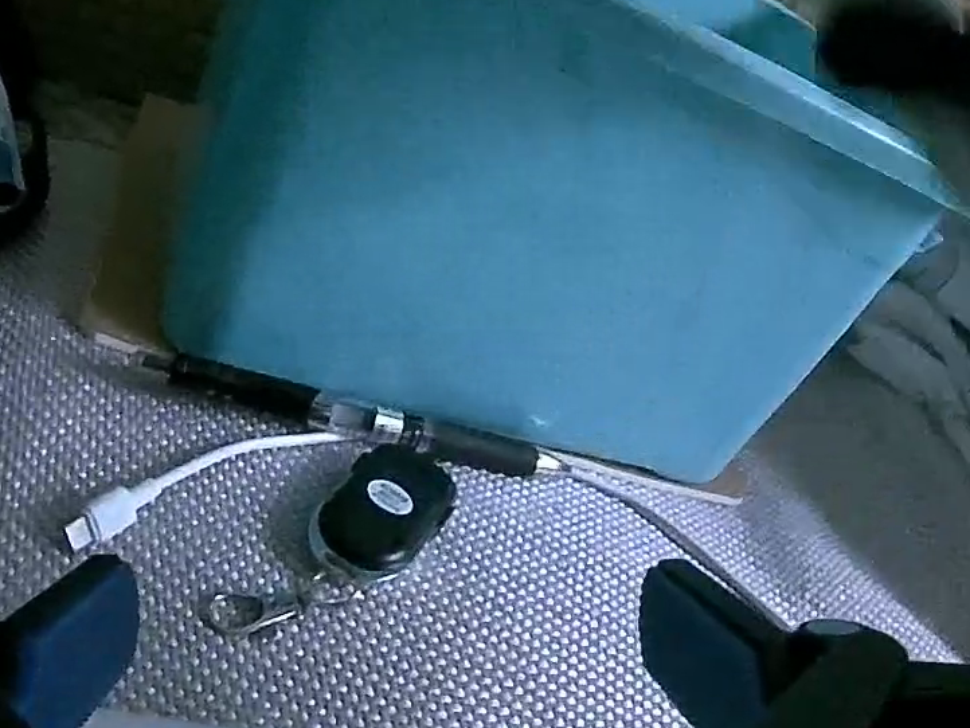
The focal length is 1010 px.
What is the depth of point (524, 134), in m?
0.252
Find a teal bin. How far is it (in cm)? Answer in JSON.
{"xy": [523, 171], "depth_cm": 26.0}
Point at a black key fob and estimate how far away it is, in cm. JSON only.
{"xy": [388, 511], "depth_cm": 26.6}
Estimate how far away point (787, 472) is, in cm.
40.0
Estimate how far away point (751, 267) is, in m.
0.289
